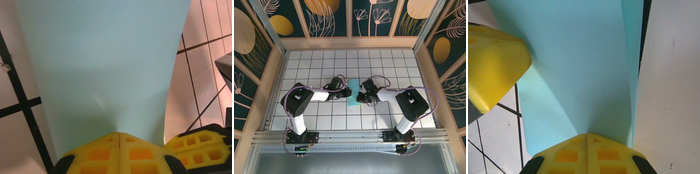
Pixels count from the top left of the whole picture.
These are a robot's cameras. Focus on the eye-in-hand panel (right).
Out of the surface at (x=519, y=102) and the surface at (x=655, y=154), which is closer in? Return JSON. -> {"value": "surface at (x=655, y=154)"}
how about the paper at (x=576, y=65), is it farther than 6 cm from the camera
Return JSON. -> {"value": true}
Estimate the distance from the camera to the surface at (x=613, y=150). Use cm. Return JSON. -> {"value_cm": 7.0}
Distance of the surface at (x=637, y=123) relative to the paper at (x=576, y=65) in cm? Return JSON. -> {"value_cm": 4.4}
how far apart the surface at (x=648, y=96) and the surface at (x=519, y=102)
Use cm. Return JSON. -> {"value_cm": 10.8}
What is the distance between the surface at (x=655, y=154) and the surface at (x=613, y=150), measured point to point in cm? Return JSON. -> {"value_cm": 2.3}
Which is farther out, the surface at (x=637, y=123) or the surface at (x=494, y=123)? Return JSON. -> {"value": "surface at (x=494, y=123)"}
